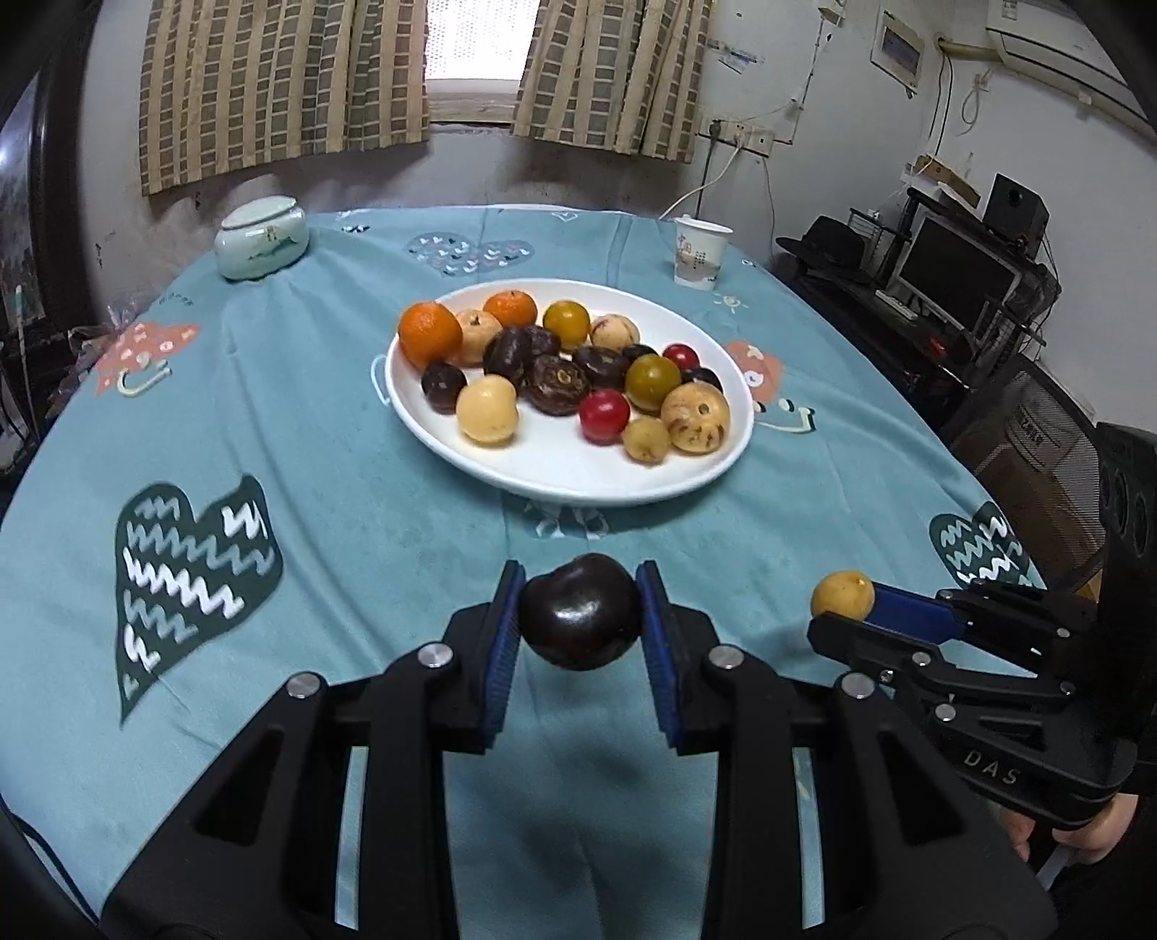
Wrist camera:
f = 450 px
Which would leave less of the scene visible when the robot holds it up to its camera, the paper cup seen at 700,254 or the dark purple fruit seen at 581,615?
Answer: the paper cup
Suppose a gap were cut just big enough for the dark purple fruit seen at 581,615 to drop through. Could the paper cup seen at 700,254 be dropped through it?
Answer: no
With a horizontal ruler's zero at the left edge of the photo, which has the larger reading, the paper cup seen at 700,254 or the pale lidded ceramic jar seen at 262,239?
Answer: the paper cup
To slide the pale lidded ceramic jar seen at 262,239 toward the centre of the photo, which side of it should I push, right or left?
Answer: left
